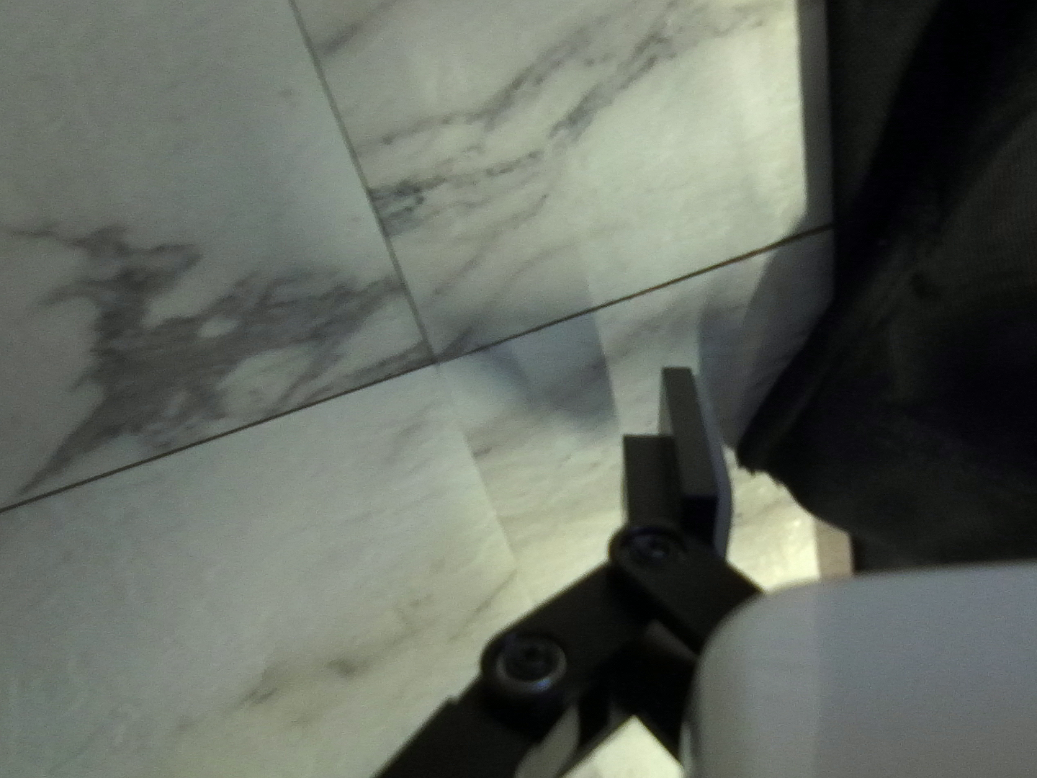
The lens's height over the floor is 157 mm.
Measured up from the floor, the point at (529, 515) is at 0 mm.
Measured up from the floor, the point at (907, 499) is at 17 mm.
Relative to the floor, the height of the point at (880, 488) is 17 mm.
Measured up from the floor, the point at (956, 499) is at 18 mm.
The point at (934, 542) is 16 mm above the floor.
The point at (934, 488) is 18 mm above the floor.
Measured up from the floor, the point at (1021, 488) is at 18 mm.
